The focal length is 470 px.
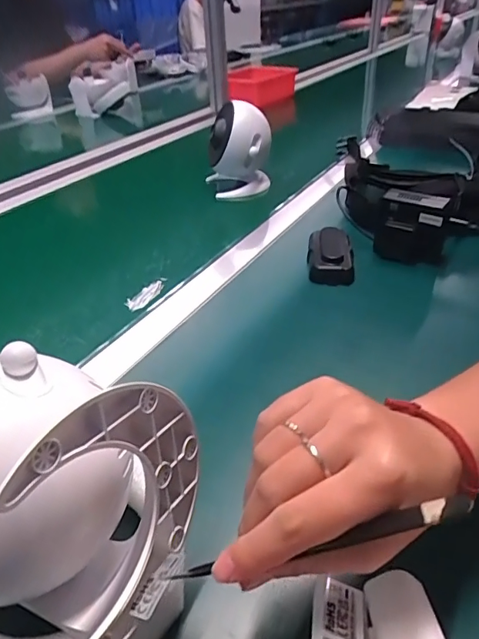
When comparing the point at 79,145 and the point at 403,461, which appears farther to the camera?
the point at 79,145

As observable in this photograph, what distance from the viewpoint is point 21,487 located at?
15.8cm

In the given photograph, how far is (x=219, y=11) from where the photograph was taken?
41.89 inches

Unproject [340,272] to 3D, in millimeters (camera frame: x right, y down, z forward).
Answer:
(113, -53, 526)

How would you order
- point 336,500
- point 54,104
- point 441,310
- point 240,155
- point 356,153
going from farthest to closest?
1. point 54,104
2. point 356,153
3. point 240,155
4. point 441,310
5. point 336,500

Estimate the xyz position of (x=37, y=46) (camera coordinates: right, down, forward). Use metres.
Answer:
(-0.555, -0.749, 1.294)

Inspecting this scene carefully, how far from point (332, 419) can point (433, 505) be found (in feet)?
0.17

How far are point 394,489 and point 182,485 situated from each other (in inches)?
4.27

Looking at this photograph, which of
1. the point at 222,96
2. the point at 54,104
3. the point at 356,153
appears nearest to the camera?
the point at 356,153

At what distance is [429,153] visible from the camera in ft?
2.98

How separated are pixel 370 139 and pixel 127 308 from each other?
72.4cm

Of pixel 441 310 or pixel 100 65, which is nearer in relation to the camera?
pixel 441 310

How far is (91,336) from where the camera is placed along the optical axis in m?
0.48

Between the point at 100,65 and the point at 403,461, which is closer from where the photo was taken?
the point at 403,461

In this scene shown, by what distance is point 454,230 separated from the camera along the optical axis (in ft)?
1.76

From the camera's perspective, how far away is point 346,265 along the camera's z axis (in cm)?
52.9

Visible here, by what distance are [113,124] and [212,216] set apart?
76.3 centimetres

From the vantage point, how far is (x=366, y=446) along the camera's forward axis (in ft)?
0.62

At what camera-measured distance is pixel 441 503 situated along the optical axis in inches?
6.97

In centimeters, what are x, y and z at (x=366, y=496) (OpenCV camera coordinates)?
(4.9, 6.8, 18.3)

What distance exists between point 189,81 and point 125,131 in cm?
60.6

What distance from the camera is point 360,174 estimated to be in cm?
68.5

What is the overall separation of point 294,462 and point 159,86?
5.756 ft
